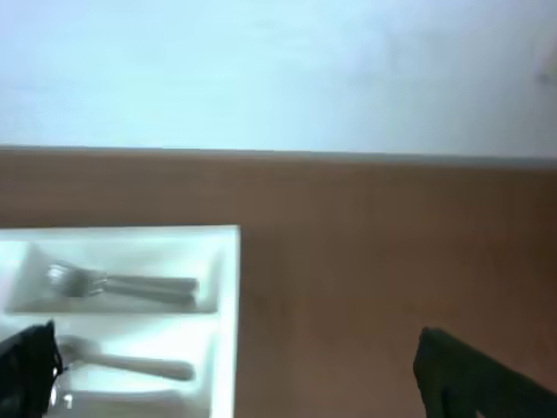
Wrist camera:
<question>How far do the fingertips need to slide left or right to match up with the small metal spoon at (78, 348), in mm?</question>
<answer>left by 177 millimetres</answer>
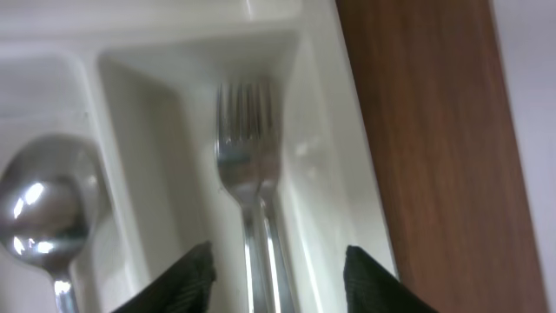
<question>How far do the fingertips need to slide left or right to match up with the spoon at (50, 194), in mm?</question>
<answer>left by 119 millimetres</answer>
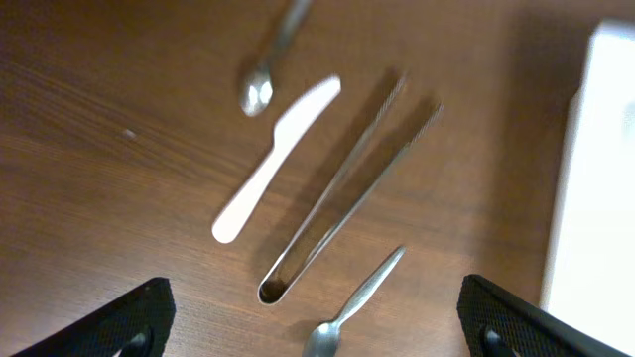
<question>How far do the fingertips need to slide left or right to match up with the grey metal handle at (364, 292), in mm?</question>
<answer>right by 41 millimetres</answer>
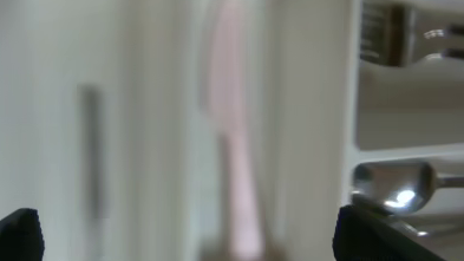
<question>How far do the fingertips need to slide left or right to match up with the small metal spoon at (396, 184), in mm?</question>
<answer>right by 133 millimetres</answer>
